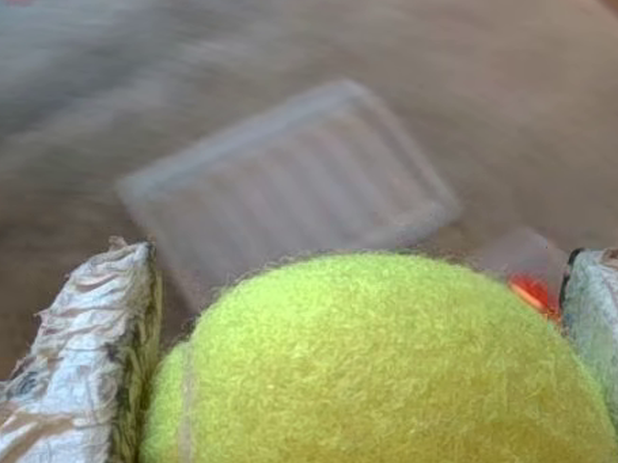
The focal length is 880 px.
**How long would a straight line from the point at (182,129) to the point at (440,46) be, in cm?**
approximately 29.3 cm

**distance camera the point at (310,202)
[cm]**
approximately 84.7 cm

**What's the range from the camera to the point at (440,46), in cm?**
approximately 96.3 cm

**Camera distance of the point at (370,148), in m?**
approximately 0.882 m

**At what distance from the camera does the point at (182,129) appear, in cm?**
approximately 89.0 cm

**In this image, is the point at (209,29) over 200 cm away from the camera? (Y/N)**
N

